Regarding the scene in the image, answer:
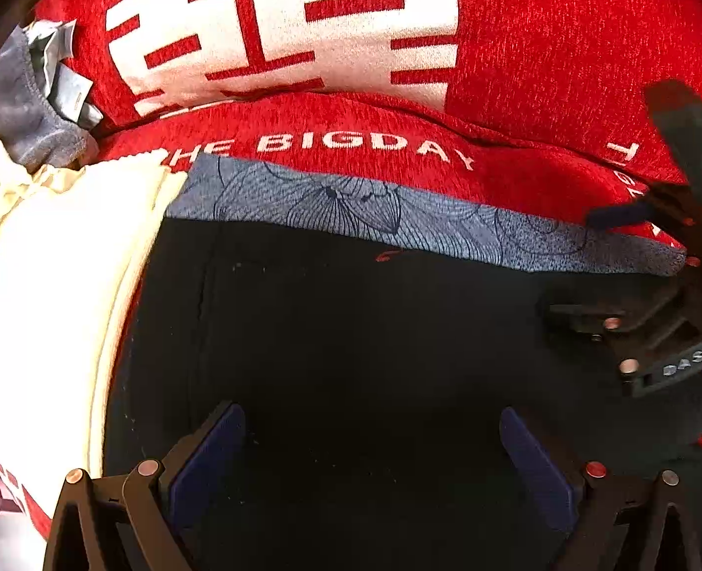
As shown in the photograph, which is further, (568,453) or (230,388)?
(230,388)

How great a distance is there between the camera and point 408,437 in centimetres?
10.7

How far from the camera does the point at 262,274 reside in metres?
0.14

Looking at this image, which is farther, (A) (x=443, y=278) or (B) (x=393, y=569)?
(A) (x=443, y=278)

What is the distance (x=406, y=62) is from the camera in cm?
18.2

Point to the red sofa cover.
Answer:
(540, 65)

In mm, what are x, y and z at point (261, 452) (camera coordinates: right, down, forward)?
(-35, 62, 101)

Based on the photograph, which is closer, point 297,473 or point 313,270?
point 297,473

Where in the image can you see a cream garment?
(45, 284)

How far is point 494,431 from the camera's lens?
0.11 meters

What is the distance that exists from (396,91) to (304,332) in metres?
0.20

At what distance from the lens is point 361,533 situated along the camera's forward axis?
86mm

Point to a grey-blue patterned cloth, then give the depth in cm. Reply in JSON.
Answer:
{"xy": [367, 204], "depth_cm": 16.4}

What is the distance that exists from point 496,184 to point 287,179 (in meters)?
0.14

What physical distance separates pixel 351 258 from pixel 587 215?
16.8 cm

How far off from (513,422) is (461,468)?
32 mm

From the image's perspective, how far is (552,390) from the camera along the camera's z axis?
0.12 meters

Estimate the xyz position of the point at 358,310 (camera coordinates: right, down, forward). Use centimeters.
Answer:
(0.3, 1.1, 13.3)

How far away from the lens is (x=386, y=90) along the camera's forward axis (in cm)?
21.3

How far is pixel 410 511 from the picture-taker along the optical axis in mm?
92
